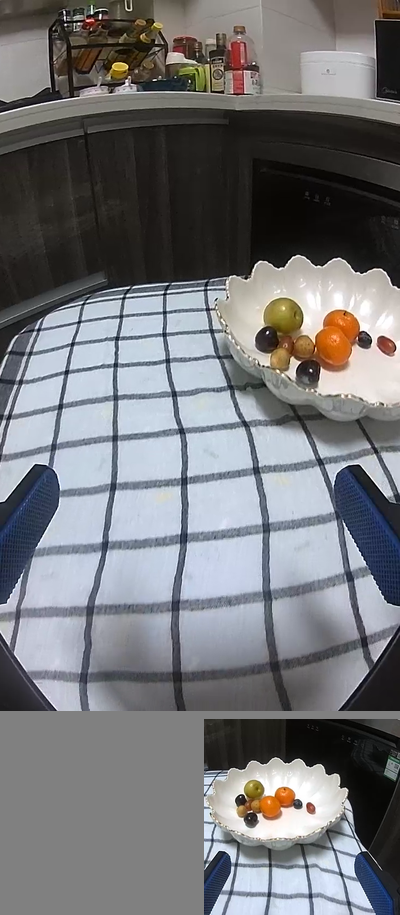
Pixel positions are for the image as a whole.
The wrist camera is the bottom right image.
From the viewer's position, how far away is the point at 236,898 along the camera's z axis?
0.756 feet

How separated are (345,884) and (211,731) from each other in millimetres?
745

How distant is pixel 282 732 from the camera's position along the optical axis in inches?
32.15

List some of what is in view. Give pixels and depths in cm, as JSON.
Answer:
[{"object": "white scalloped bowl", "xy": [319, 784], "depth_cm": 41.9}]

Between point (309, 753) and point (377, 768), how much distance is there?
1.101 ft

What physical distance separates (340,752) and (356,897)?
49.7 cm

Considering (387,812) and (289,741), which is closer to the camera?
(387,812)

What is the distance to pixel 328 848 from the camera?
314 millimetres

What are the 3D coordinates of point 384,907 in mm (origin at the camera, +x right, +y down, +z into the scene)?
(41, 45, 72)

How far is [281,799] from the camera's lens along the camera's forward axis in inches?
14.99

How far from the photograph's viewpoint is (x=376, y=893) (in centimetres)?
8.2

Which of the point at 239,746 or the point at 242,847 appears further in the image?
the point at 239,746

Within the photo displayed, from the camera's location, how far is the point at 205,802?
0.40 meters

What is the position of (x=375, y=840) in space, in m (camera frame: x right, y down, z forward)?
(0.268, 0.089, 0.597)

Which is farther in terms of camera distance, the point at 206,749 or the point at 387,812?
the point at 206,749

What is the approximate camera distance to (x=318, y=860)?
0.966ft

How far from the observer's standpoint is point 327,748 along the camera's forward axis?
624mm

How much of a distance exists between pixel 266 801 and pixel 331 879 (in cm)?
19.3
